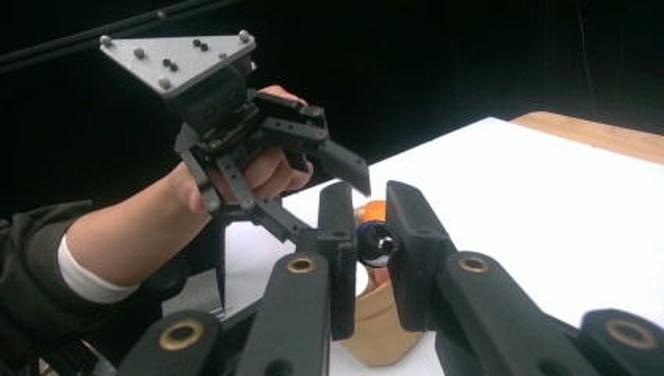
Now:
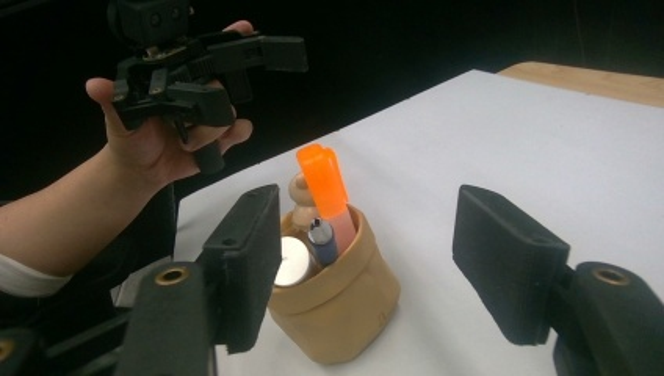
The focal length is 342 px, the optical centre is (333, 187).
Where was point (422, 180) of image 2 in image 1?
[446, 218]
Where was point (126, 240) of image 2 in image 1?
[177, 259]
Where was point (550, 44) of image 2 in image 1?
[561, 94]
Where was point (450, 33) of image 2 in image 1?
[466, 82]
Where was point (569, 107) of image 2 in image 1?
[577, 158]
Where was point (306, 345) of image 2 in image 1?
[357, 349]
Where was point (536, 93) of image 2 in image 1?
[547, 144]
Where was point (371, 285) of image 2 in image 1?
hidden
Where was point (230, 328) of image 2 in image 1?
on the gripper
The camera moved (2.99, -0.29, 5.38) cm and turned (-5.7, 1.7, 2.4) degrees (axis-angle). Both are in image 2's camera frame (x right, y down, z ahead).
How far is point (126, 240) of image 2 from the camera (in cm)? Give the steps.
Same point in image 1: (177, 259)
Lens distortion: small
With the camera's turn undone = (177, 259) rotated by (5.7, -1.7, -2.4) degrees = (170, 231)
Disparity in x = 170 - 126 = 44 px
Pixels from centre = 170 - 333 = -163 px
Depth = (focal length × move right - pixels from centre × move ahead) / disparity = (342 × 2.99 - (-163) × 5.38) / 44 = (1022.58 - (-876.94)) / 44 = 1899.52 / 44 = 43.2 cm
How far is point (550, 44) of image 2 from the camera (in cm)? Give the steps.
Same point in image 1: (561, 94)
Lens distortion: small
With the camera's turn undone = (561, 94) rotated by (5.7, -1.7, -2.4) degrees = (549, 49)
Disparity in y = 49 - 44 = 5 px, too small to triangulate
Depth by eye ≈ 126.4 cm
